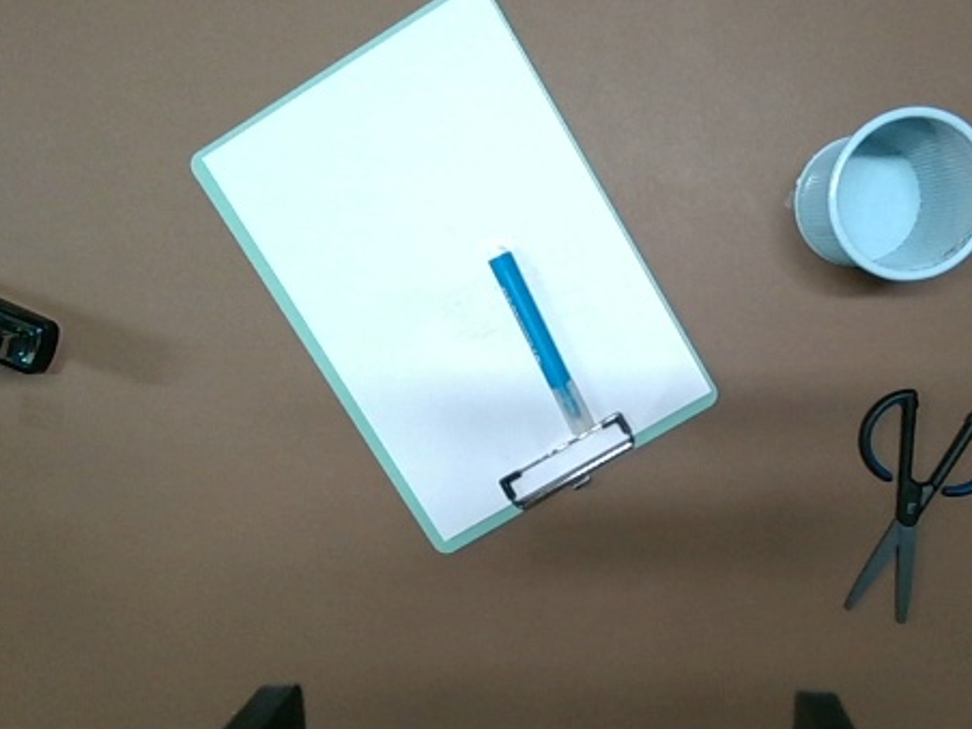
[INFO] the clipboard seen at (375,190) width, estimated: 0.219 meters
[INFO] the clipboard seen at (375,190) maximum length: 0.310 meters
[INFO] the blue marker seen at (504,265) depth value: 0.528 meters
